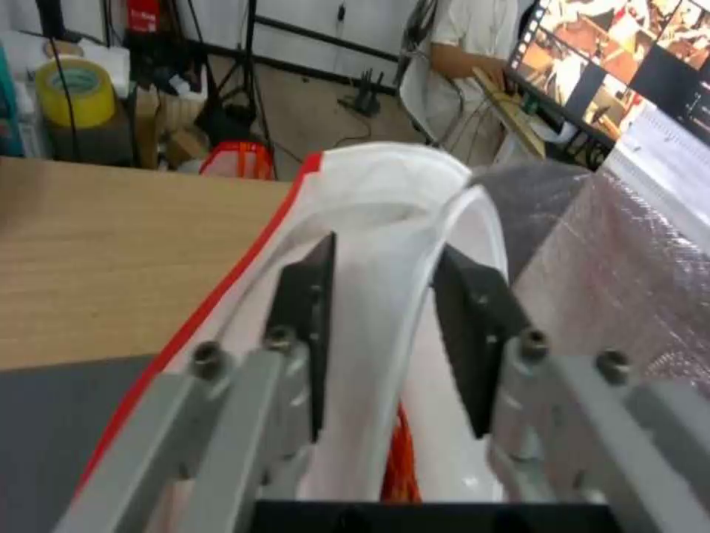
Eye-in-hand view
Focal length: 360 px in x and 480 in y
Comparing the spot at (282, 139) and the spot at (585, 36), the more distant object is the spot at (282, 139).
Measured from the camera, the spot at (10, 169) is 456mm away.
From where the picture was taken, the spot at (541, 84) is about 1138mm away.
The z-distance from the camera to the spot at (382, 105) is 2990mm.
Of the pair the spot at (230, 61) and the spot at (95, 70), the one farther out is the spot at (230, 61).
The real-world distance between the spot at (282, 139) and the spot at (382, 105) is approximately 1110mm.
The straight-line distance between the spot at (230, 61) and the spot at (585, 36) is 2311mm.
